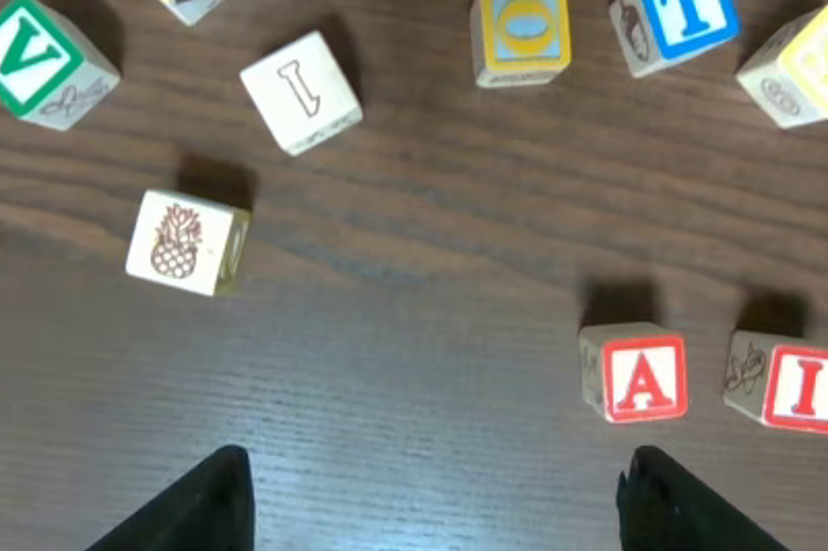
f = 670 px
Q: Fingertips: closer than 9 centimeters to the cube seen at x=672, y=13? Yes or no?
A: No.
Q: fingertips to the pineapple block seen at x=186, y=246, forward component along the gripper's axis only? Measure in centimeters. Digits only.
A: 13.0
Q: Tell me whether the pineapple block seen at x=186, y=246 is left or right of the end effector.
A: left
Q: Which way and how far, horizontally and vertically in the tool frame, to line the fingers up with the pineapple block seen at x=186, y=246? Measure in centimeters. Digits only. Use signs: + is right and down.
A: (-8.1, 2.6)
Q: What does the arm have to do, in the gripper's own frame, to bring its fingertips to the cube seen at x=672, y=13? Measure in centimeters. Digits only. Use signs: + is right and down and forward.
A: (8.3, -4.4, 17.1)
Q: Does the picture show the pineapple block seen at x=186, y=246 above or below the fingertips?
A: Above.
